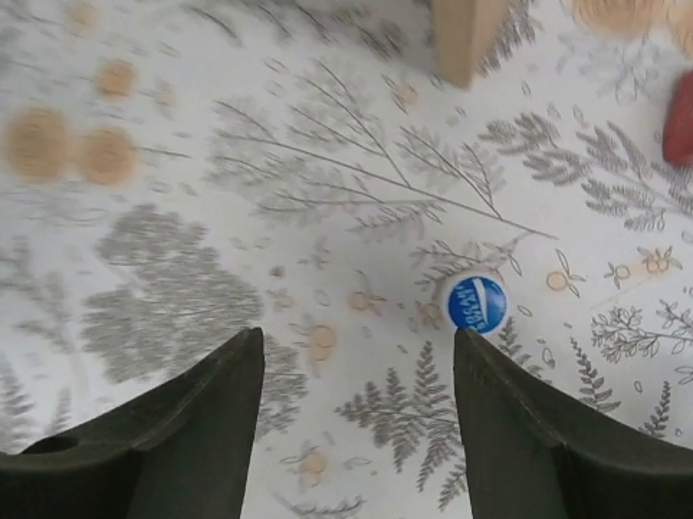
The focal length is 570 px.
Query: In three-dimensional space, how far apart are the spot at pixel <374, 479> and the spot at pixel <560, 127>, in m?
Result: 0.180 m
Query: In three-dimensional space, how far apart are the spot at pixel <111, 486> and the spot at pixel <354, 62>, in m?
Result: 0.234 m
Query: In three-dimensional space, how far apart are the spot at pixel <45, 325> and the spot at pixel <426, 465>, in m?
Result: 0.203 m
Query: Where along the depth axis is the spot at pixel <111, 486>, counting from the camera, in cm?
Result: 6.0 cm
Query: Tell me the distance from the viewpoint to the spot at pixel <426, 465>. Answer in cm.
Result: 25.5 cm
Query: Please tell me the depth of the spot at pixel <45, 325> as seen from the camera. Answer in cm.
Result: 29.2 cm
